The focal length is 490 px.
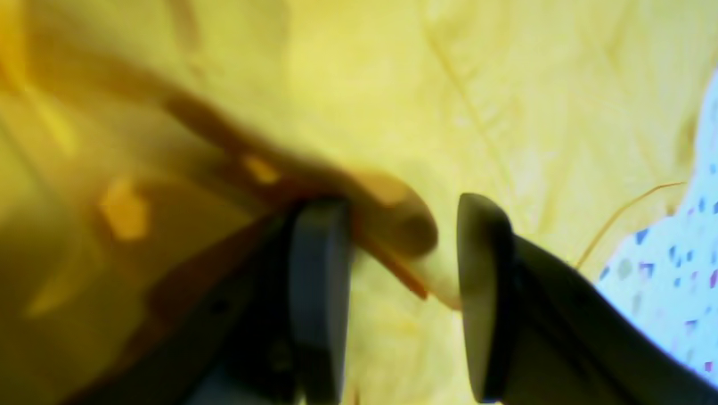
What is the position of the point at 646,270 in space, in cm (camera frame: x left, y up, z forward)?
(-13.7, -3.2, 22.1)

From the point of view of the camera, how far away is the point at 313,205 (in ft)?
0.377

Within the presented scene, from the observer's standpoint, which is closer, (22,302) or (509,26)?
(22,302)

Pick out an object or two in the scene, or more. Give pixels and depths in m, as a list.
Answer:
- T-shirt (94, 53): 0.095 m

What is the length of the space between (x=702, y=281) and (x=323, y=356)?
27.4 cm

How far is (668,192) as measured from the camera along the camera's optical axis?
0.222m

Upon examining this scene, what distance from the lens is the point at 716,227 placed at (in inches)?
10.39

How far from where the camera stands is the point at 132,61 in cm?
9.8

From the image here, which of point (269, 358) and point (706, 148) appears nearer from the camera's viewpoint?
point (269, 358)

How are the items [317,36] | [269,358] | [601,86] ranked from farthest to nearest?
[601,86], [317,36], [269,358]

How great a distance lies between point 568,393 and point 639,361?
0.012 meters

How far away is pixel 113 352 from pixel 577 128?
0.159 metres

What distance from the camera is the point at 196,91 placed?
10.4cm

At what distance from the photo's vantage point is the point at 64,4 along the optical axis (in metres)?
0.091

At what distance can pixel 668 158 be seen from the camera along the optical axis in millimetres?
216

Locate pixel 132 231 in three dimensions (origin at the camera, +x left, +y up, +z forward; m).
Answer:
(0.045, -0.006, 0.102)

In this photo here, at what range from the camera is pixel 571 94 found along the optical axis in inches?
6.70

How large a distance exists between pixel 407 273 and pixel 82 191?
0.265 feet
